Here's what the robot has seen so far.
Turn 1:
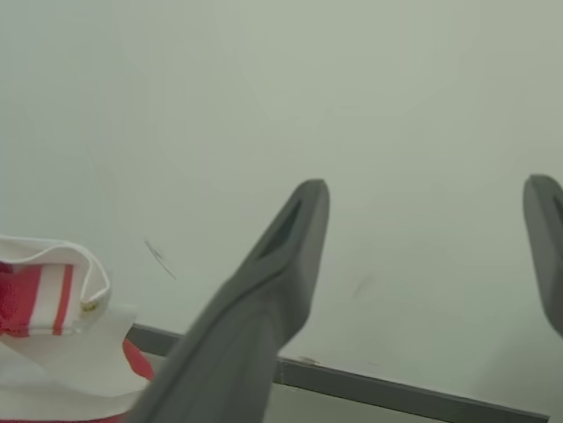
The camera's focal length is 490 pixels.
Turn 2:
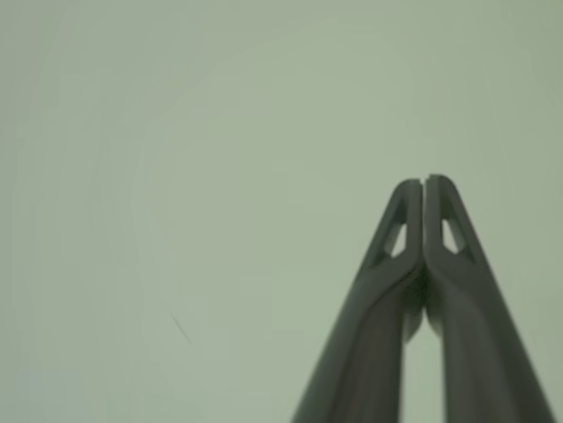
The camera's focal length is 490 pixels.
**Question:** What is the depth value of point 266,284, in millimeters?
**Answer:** ~675 mm.

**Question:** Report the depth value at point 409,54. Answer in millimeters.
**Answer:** ~516 mm.

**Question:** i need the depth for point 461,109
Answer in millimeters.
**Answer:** ~543 mm.

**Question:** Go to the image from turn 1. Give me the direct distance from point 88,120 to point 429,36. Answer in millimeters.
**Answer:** ~353 mm.

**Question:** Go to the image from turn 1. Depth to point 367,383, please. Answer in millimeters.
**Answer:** ~605 mm.

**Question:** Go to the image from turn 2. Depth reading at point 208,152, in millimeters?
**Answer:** ~580 mm.

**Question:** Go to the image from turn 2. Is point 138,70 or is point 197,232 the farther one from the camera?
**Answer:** Point 197,232.

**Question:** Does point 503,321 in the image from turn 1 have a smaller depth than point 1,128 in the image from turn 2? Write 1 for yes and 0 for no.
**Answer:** 1

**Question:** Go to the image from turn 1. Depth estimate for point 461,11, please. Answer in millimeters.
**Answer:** ~356 mm.

